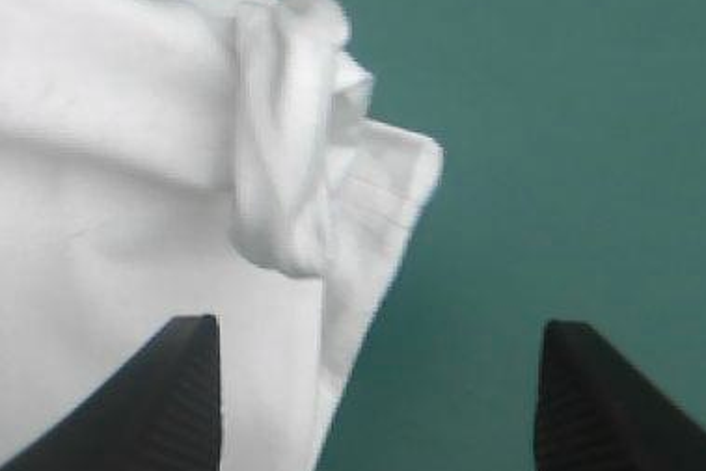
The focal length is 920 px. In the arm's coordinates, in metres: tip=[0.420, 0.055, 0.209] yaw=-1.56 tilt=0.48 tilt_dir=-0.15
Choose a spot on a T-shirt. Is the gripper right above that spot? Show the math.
T-shirt: pixel (282, 131)
Spot straight below the gripper: (336, 314)
Offset right in the picture ≈ -0.015 m
Offset up in the picture ≈ 0.038 m
Picture right, in the arm's axes = (cos(yaw), sin(yaw)) = (cos(-1.56), sin(-1.56)) = (0.011, -1.000)
Picture up, in the arm's axes = (-sin(yaw), cos(yaw)) = (1.000, 0.011)
Move = offset right × picture right + offset up × picture up = -0.015 × (0.011, -1.000) + 0.038 × (1.000, 0.011) = (0.038, 0.015) m
Target = tip + move = (0.420, 0.055) + (0.038, 0.015) = (0.458, 0.070) m
Length of the move = √(0.038² + 0.015²) = 0.041 m
Lined up (within 0.02 m)? 0.041 ≥ 0.02, so no
